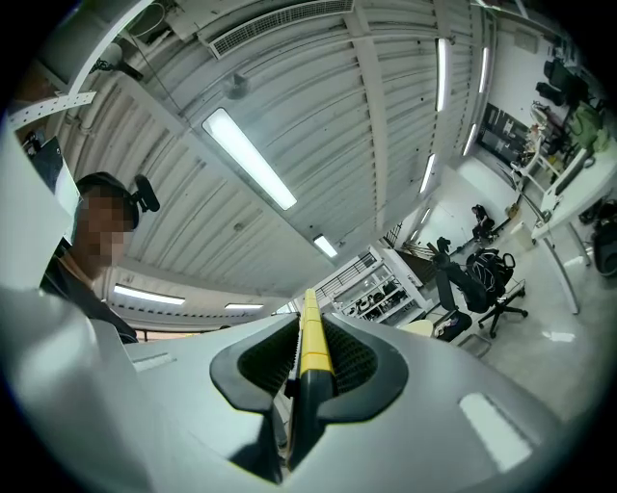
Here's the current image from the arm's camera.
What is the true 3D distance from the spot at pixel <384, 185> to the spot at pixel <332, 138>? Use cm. 156.1 cm.
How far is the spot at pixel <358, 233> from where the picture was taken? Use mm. 4176 mm.
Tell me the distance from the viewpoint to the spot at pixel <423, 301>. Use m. 3.274 m.
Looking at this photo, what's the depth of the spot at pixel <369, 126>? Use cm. 166.8 cm.
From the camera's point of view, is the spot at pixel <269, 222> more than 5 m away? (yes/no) No.
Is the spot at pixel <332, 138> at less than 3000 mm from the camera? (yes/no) Yes.
